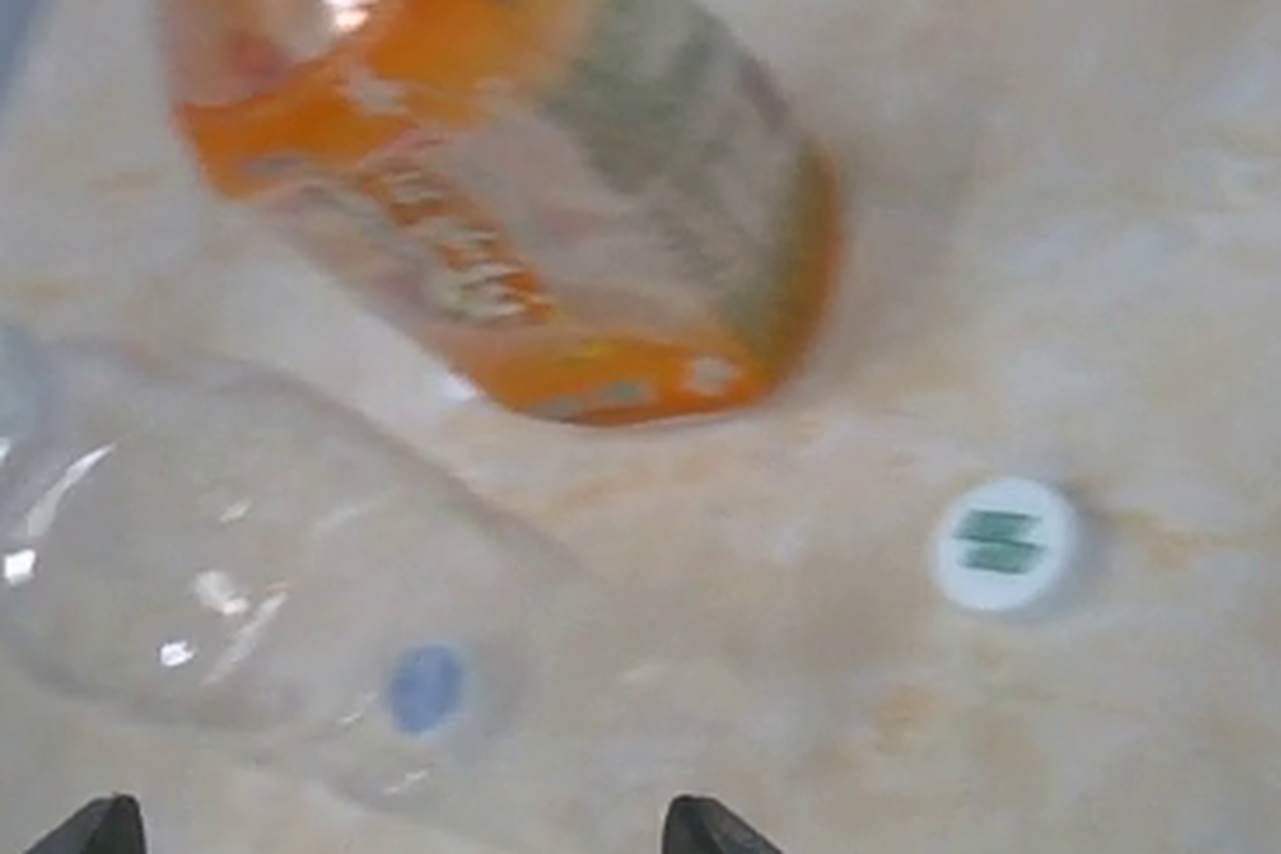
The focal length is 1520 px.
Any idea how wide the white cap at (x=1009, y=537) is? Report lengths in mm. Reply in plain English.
Just about 29 millimeters.
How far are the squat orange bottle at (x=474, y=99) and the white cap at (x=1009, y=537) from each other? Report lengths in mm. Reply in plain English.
I'd say 134 millimeters.
